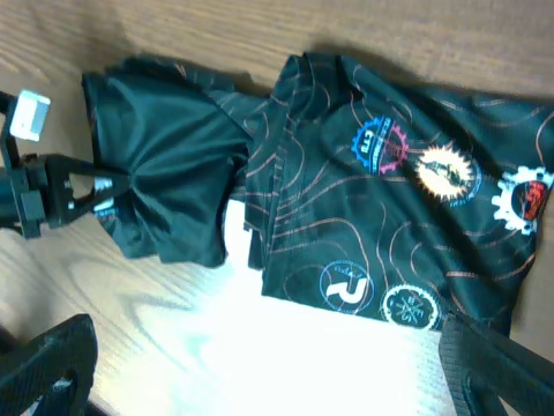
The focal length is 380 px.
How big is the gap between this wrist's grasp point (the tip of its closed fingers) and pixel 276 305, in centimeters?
26.8

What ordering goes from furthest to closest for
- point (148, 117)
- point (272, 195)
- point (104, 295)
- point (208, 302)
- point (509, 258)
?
point (104, 295) > point (208, 302) > point (148, 117) > point (272, 195) > point (509, 258)

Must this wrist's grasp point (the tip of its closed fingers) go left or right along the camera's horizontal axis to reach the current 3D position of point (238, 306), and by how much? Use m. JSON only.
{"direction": "left", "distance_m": 0.036}

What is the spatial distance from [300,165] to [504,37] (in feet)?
0.551

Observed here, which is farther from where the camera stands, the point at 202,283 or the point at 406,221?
the point at 202,283

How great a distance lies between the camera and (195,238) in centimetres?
35.7

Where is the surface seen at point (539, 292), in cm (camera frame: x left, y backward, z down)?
(-18.7, -27.0, 6.0)

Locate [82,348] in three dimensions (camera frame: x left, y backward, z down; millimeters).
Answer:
(47, -88, 34)

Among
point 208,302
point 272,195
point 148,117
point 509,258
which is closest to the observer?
point 509,258

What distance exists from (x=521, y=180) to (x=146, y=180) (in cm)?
32.0

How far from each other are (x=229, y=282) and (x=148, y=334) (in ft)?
0.438

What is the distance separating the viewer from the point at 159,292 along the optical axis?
1.356ft

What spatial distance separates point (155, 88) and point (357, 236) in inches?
9.28

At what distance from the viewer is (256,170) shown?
322 mm

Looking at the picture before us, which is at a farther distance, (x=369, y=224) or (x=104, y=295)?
(x=104, y=295)

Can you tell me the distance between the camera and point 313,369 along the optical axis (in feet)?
1.142

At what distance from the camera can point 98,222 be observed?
441mm

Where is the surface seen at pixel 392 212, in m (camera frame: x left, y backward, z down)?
(-0.086, -0.281, 0.003)

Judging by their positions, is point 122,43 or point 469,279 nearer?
point 469,279

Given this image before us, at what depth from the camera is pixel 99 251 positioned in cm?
44.5

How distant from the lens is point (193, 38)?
363 mm

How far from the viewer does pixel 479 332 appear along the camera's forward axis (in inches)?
3.22

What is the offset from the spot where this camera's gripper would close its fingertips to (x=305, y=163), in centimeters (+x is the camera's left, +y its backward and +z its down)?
(-2.6, -20.7, -7.0)

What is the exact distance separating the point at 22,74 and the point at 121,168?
0.746ft

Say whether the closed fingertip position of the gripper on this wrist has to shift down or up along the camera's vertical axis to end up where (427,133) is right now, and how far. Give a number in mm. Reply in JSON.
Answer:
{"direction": "up", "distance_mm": 87}

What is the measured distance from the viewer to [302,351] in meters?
0.350

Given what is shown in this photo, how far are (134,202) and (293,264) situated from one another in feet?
0.613
